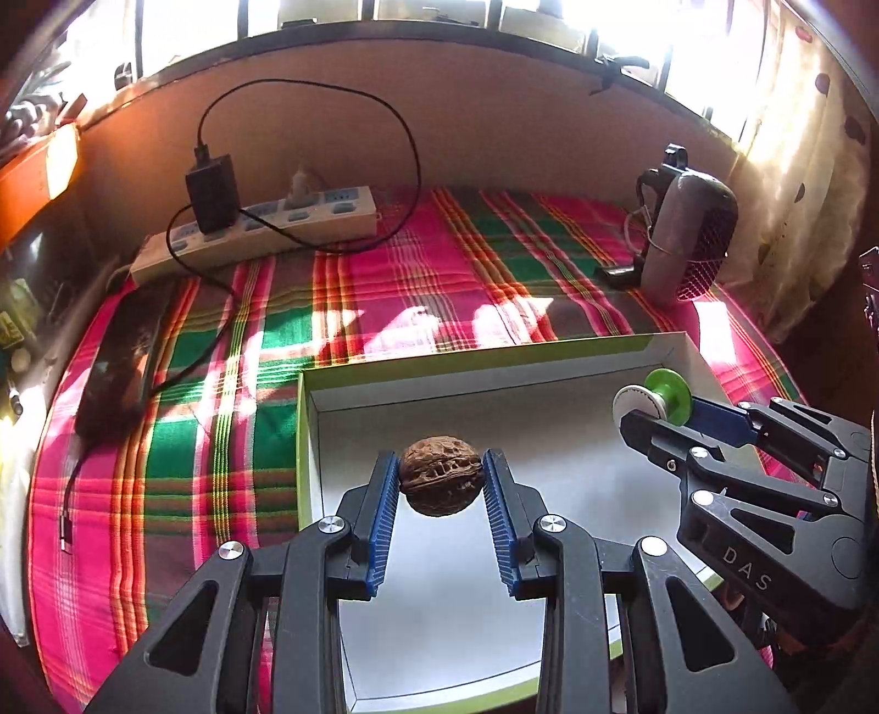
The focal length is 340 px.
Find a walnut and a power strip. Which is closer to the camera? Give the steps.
Walnut: at (440, 469), depth ≈ 10.7 cm
Power strip: at (343, 214), depth ≈ 26.5 cm
Comparison: 10.7 < 26.5
Closer to the camera: walnut
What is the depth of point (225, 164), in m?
0.214
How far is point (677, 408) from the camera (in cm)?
13.7
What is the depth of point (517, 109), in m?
0.308
